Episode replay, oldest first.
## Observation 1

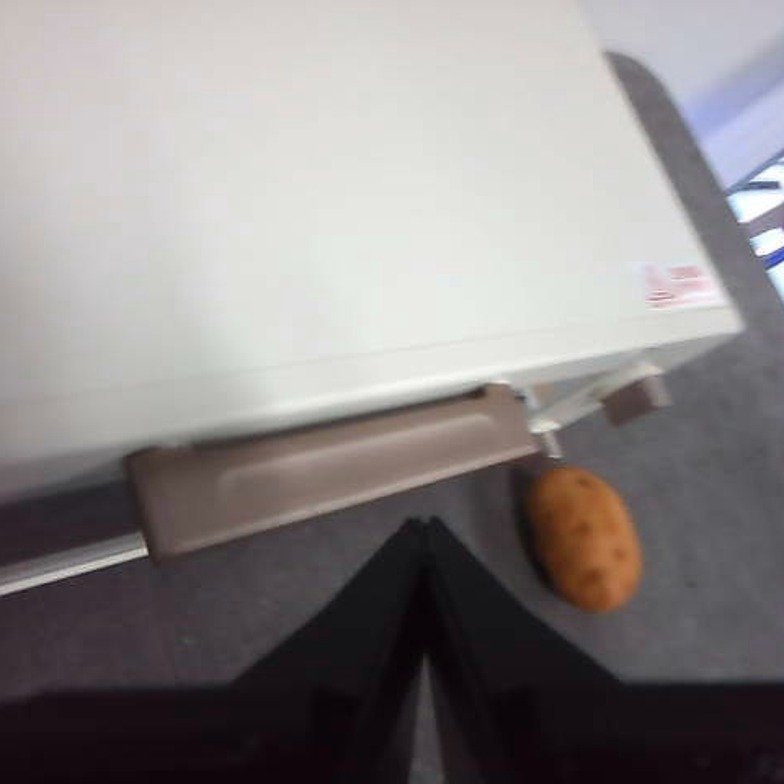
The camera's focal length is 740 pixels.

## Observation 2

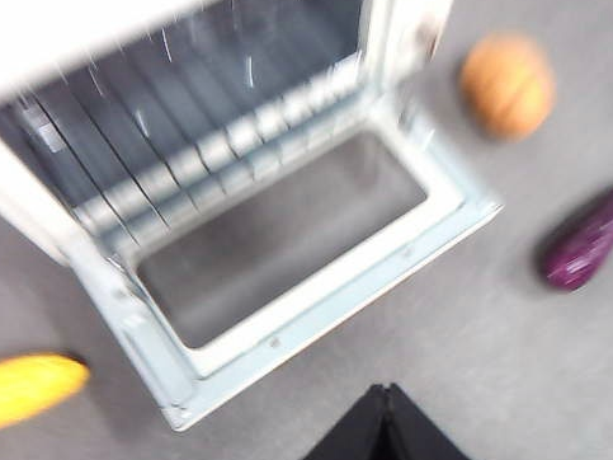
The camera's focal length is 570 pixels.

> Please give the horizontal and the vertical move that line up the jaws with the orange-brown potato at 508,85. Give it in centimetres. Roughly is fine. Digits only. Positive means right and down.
(10, -6)
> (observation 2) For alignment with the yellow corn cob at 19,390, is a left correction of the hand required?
yes
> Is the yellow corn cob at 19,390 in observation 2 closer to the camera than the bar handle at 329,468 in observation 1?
no
